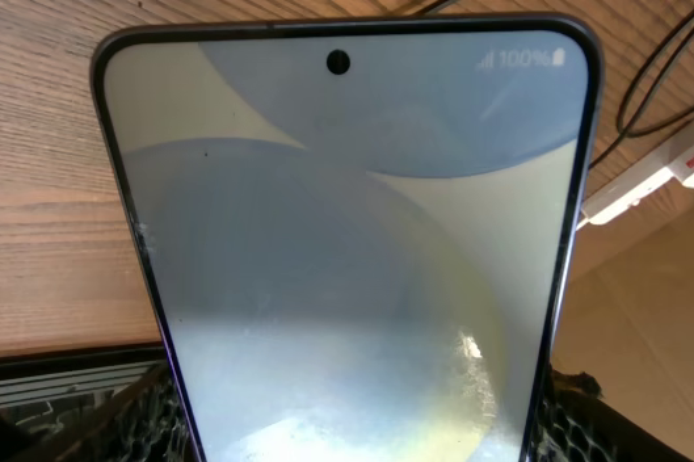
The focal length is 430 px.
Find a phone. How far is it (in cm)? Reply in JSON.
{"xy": [349, 155], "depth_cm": 6.5}
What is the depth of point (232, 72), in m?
0.06
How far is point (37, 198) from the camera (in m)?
0.22
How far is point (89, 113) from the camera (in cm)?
19.4
